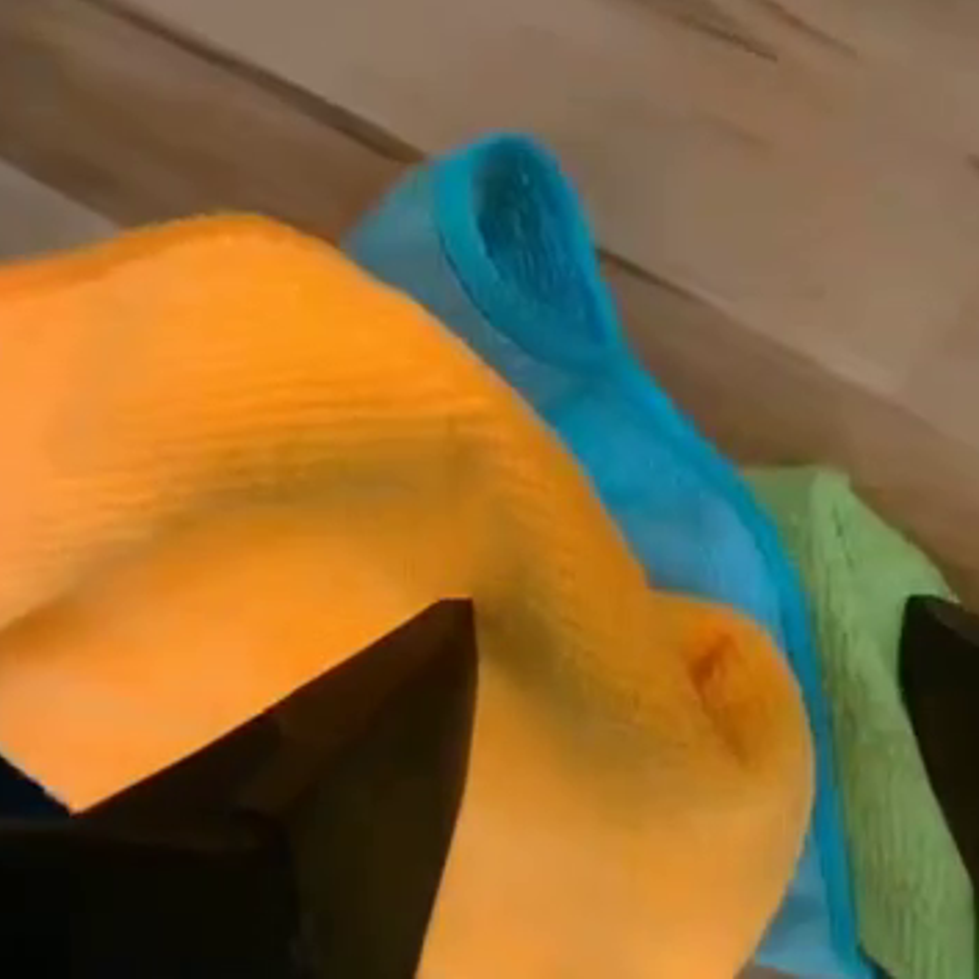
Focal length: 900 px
**Is the blue towel at 626,427 positioned more than 0.048 m off the gripper's forward line of sight? Answer yes or no.**
No

**Is my hand over to the right of the top orange towel at 241,482? Answer yes or no.**
Yes

**Should the gripper move up or down in the image if it needs to get closer to the top orange towel at 241,482?**
up

